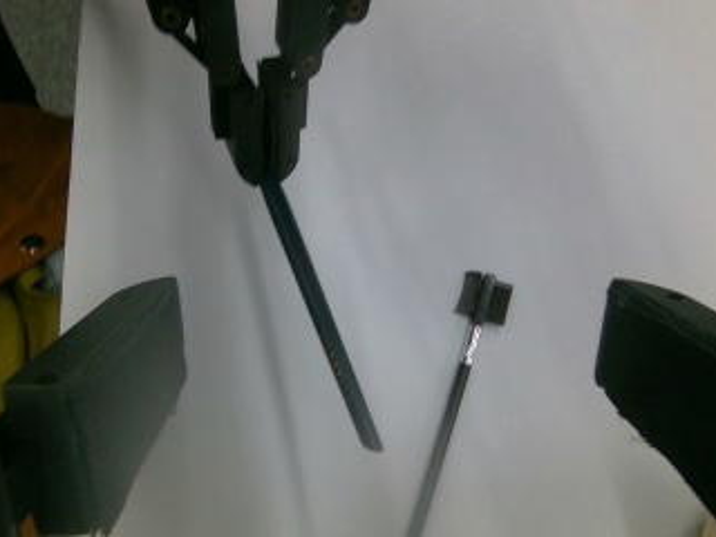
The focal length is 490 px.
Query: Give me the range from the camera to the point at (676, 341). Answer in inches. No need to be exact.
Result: 3 inches
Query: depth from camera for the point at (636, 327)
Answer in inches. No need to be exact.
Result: 3 inches
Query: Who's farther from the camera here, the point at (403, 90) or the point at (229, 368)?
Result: the point at (403, 90)
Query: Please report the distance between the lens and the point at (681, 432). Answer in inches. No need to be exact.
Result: 3 inches
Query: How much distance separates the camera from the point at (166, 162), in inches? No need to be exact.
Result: 11 inches
